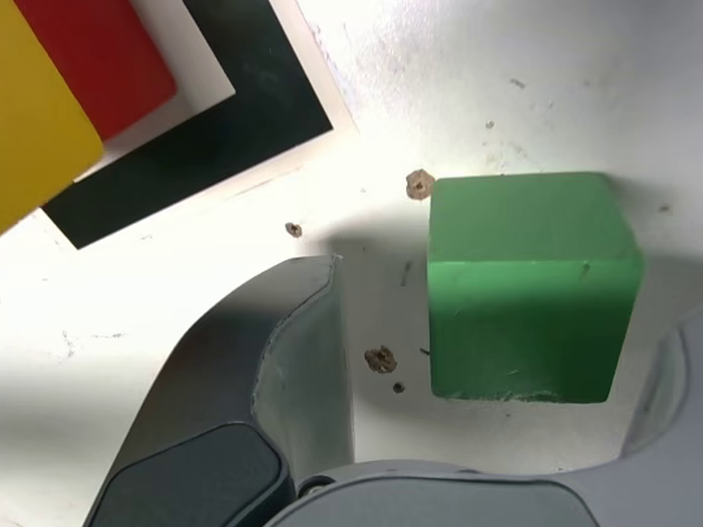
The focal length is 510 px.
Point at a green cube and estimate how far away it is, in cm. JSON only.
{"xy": [535, 262], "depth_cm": 9.8}
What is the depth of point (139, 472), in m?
0.07
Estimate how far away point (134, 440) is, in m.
0.08
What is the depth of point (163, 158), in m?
0.14
